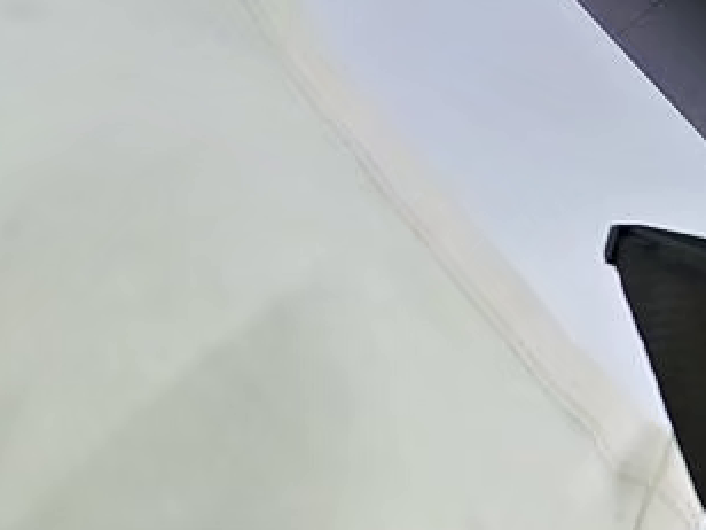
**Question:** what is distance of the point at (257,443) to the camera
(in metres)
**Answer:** I'd estimate 0.109 m.

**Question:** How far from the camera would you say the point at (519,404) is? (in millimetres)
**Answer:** The depth is 151 mm.

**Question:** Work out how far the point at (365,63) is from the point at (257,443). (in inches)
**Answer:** Approximately 4.7 in.

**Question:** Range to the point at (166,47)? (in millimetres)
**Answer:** Close to 144 mm.

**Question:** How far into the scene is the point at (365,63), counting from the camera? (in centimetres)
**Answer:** About 19.2 cm from the camera.

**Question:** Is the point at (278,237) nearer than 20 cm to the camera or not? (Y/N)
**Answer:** Y

